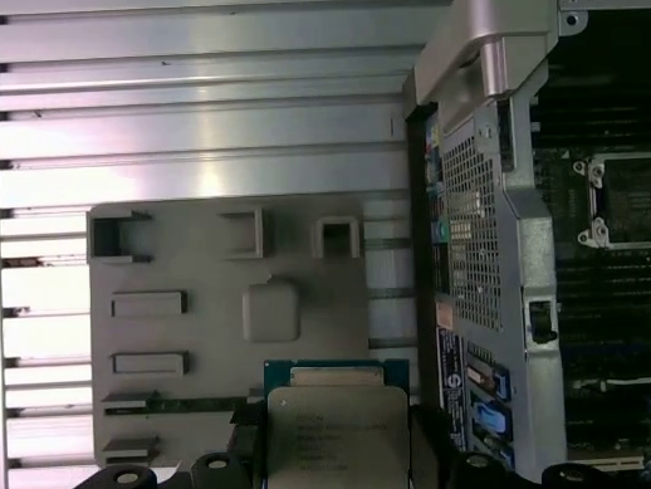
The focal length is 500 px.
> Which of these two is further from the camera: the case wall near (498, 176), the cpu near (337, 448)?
The case wall is further away.
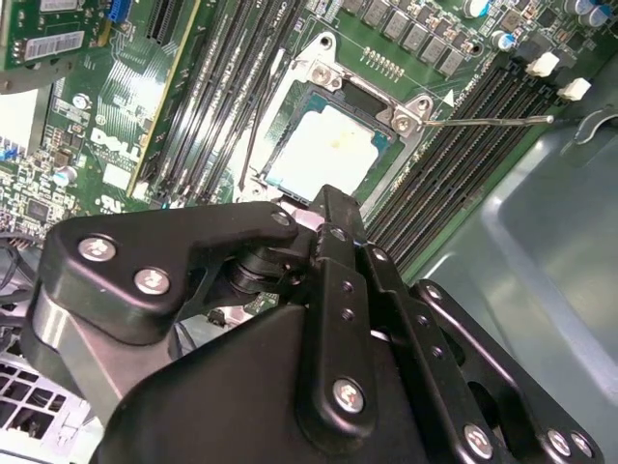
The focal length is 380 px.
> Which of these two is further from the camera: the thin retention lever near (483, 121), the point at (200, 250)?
The thin retention lever near (483, 121) is further away.
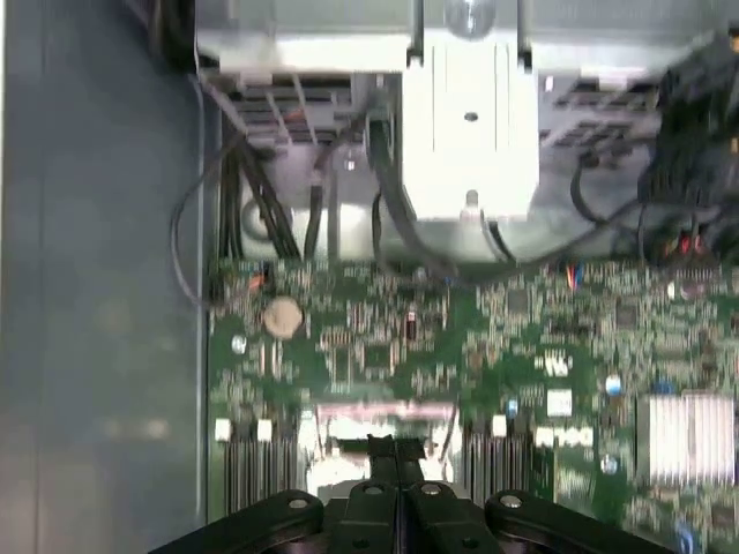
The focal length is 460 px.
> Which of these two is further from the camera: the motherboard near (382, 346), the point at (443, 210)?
The motherboard near (382, 346) is further away.
